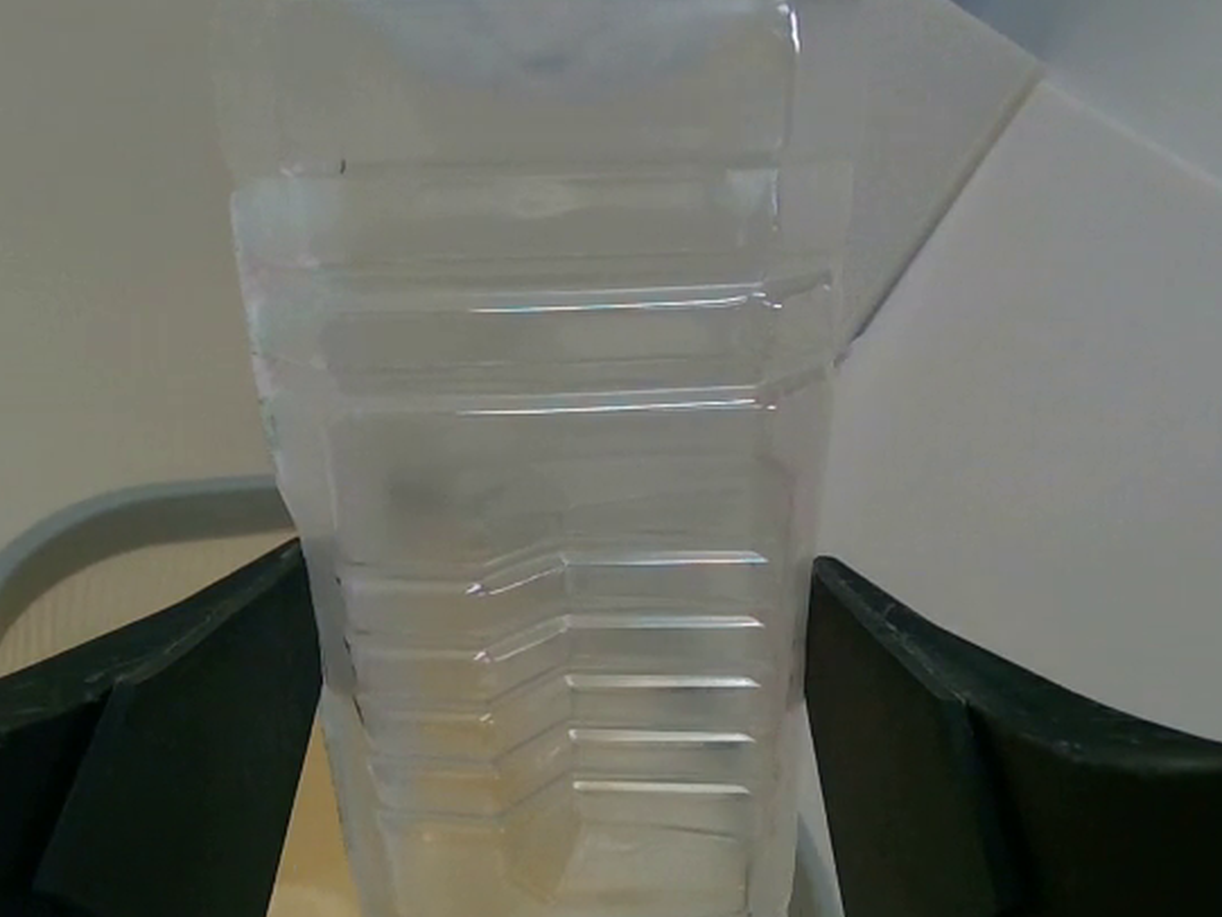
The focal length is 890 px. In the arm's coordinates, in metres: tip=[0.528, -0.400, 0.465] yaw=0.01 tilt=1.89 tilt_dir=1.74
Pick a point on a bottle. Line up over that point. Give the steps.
Bottle: pixel (543, 190)
Spot straight below the gripper: (564, 575)
Error right in the image ≈ -0.029 m
Error up in the image ≈ 0.019 m
Image right, in the arm's axes = (cos(yaw), sin(yaw)) = (cos(0.01), sin(0.01)) = (1.000, 0.010)
Image up, in the arm's axes = (-sin(yaw), cos(yaw)) = (-0.010, 1.000)
Move = error right · image right + error up · image up = -0.029 · (1.000, 0.010) + 0.019 · (-0.010, 1.000) = (-0.029, 0.019) m
New position = tip + move = (0.528, -0.400) + (-0.029, 0.019) = (0.499, -0.381) m
Length of the move = √((-0.029)² + 0.019²) = 0.035 m
Already lined up (within 0.02 m)? 0.035 ≥ 0.02, so no
